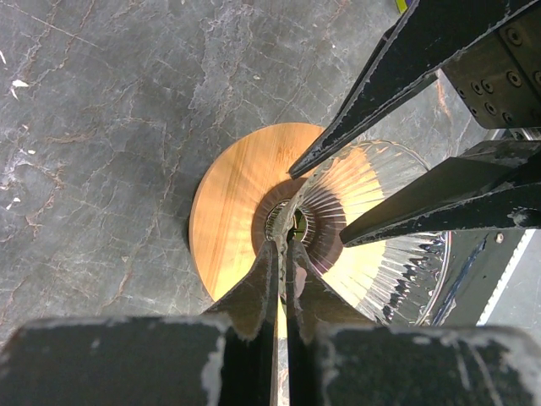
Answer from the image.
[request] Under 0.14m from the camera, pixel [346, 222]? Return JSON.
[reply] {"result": false}
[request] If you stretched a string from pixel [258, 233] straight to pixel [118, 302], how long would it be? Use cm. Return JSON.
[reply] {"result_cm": 13.1}
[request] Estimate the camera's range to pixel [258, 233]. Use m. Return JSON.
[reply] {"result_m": 0.193}
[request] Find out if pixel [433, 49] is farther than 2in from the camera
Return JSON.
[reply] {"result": true}
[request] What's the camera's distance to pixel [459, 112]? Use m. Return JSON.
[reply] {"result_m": 0.376}
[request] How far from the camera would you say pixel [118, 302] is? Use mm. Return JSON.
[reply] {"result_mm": 259}
